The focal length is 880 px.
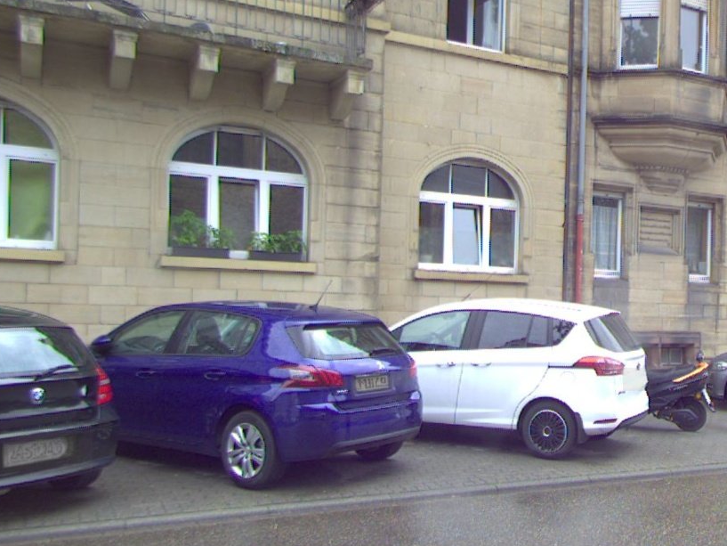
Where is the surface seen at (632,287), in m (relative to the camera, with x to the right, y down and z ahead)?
(5.15, 0.24, 16.33)

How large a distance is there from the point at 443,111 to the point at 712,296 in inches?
266

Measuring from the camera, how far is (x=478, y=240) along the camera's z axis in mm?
15479

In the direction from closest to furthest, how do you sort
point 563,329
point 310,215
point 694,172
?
point 563,329, point 310,215, point 694,172

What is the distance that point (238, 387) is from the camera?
24.9ft

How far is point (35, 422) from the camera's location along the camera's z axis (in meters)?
6.73

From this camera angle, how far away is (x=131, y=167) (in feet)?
42.7

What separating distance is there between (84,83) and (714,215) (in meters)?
11.6

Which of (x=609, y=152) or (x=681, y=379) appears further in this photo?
(x=609, y=152)

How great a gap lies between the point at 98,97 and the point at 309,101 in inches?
111

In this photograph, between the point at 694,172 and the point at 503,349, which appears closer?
the point at 503,349

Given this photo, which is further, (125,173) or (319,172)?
(319,172)

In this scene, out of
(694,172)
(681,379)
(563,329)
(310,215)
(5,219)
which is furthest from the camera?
(694,172)

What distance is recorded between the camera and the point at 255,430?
7.47 m

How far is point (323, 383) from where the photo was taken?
7.46m

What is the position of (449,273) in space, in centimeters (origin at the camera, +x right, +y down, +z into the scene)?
(148, 0, 1498)

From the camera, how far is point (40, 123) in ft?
42.4

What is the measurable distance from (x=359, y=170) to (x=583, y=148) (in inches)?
178

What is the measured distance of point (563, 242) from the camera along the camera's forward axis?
15.8m

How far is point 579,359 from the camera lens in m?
8.68

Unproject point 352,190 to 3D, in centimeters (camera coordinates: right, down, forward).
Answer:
(-11, -124, 1406)

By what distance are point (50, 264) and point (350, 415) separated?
6.60 m

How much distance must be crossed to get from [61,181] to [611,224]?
30.8 ft
